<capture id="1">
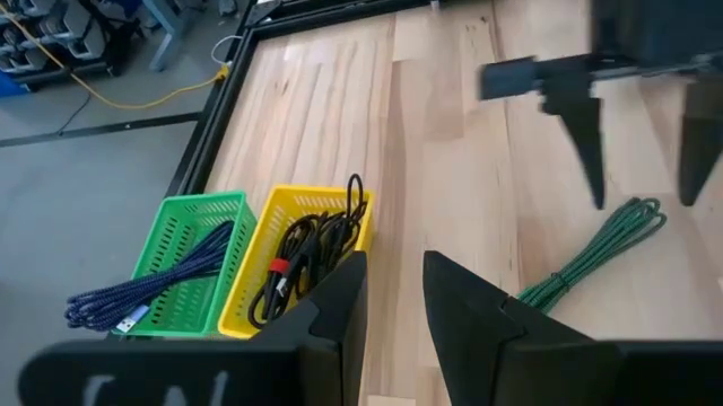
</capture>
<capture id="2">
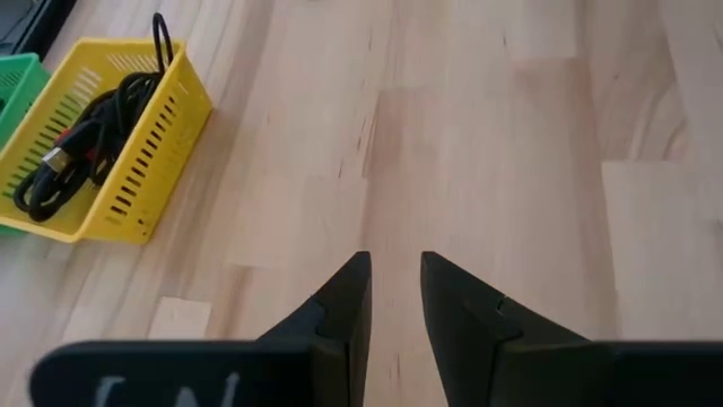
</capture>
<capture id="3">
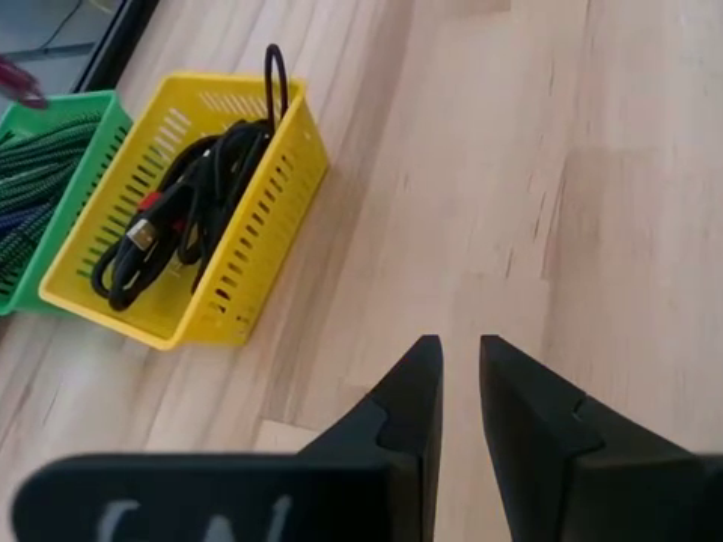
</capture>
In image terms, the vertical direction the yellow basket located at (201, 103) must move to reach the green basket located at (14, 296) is down.
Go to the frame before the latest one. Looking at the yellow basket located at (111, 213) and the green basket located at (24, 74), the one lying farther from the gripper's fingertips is the green basket.
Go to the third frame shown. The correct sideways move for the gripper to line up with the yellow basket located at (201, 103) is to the left.
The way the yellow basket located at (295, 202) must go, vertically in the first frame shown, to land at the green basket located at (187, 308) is down.
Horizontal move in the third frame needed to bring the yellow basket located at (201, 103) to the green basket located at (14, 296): left.
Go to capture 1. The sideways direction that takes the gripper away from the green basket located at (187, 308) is right.
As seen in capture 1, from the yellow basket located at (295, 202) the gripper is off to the right.
